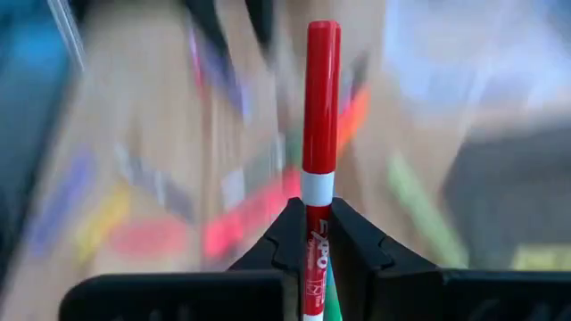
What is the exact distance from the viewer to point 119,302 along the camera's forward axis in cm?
3.5

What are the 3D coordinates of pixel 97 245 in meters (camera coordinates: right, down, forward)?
(-0.224, 0.098, 0.330)

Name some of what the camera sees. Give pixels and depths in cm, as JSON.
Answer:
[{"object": "red Expo marker", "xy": [318, 125], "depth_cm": 8.8}]

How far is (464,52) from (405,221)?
26.4cm

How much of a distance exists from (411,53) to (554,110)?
0.183m

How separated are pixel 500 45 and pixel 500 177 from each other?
0.680 ft

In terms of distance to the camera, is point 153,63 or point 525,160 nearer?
point 525,160

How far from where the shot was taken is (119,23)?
1.734 ft

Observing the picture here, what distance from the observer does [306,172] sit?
0.093 m

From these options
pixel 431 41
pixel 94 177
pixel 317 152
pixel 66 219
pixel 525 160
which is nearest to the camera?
pixel 317 152

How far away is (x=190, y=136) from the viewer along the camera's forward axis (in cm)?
38.8

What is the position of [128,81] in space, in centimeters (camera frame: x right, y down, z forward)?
(-25.9, -12.6, 45.3)

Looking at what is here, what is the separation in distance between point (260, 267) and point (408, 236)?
0.274 m

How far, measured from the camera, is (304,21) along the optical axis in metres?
0.468

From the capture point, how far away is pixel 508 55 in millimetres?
385

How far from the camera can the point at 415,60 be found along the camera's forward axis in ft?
1.316

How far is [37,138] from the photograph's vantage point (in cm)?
41.3

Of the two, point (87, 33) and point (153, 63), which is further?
point (87, 33)
